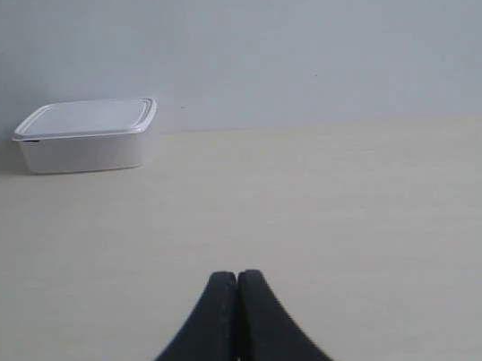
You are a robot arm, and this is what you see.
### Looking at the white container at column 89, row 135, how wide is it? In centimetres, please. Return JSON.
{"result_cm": 18.0}

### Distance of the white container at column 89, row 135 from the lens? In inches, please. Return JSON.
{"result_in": 23.4}

